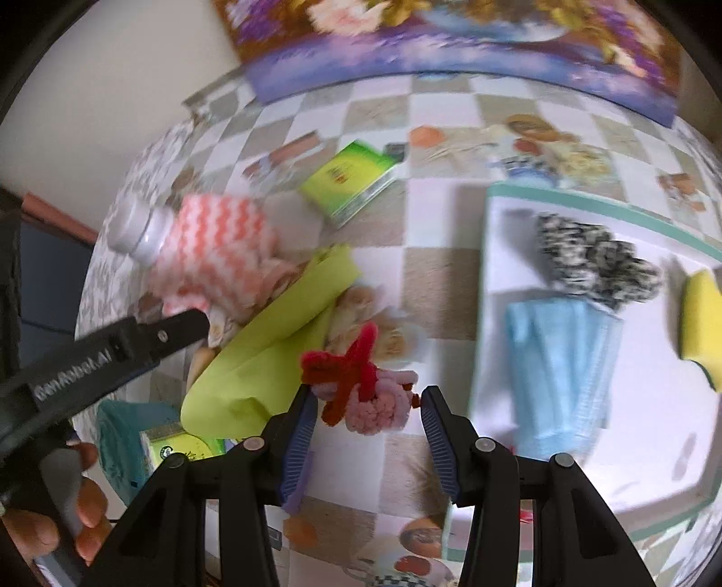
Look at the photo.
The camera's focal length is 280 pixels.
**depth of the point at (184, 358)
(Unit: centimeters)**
about 22.5 cm

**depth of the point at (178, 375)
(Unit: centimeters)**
about 22.4 cm

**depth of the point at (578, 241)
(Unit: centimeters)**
about 11.7 cm

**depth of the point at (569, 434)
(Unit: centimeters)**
about 10.0 cm

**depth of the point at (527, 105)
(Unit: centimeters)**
about 17.9 cm

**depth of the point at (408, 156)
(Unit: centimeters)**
about 20.0 cm

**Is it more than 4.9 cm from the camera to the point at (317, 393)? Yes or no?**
yes

